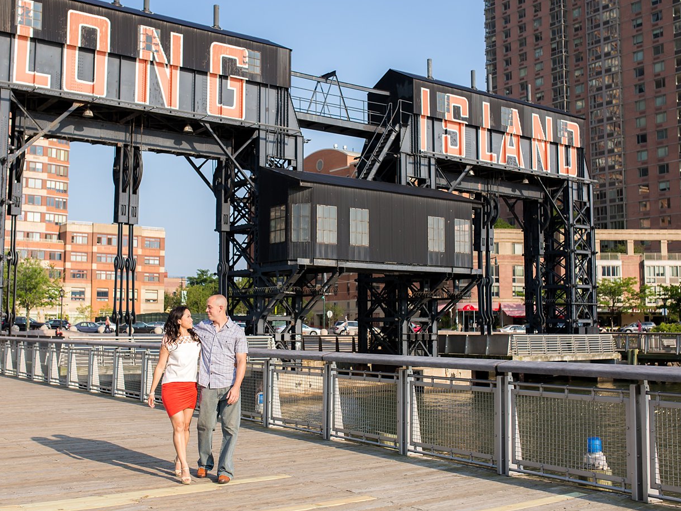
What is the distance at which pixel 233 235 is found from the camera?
38.5m

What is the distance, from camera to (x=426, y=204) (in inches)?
1564

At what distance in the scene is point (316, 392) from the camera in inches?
489

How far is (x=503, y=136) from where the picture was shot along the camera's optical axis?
4793 centimetres

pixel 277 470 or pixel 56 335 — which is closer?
pixel 277 470

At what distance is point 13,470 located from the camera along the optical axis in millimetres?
9277

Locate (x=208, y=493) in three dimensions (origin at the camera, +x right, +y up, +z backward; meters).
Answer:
(-1.39, -2.50, -8.18)

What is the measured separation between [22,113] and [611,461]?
1196 inches

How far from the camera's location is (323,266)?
36097mm

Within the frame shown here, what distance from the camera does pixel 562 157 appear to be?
5119 centimetres

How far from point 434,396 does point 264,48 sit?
30684 mm

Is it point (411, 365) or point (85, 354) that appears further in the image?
point (85, 354)

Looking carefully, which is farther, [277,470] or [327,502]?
[277,470]

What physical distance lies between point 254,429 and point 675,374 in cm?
728

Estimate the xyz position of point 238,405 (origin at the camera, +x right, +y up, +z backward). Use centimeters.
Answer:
(-119, -176, -912)

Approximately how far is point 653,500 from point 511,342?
36220 millimetres

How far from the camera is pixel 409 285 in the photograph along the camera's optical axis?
41.7m

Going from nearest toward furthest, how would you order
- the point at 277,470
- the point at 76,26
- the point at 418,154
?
1. the point at 277,470
2. the point at 76,26
3. the point at 418,154

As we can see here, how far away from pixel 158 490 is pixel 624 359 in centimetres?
4843

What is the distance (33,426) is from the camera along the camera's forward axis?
13.0m

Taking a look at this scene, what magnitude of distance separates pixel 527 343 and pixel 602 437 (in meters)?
35.8

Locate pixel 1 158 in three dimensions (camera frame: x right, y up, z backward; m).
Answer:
(-13.79, 3.95, -31.23)

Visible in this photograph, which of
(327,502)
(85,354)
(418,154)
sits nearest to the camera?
(327,502)
